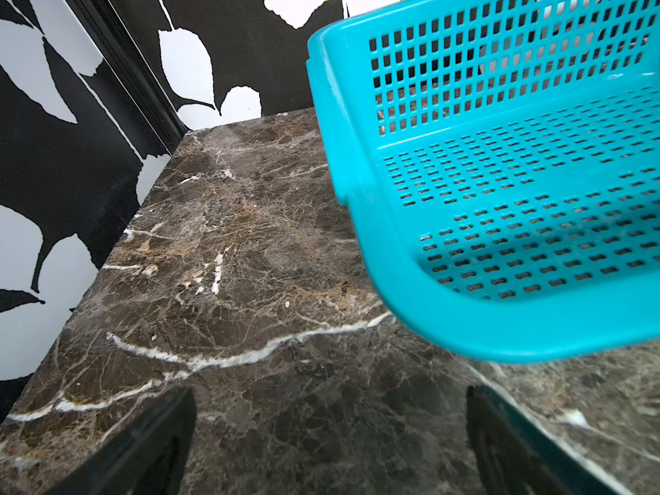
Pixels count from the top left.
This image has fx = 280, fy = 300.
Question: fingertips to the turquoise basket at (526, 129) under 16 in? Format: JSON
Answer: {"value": true}

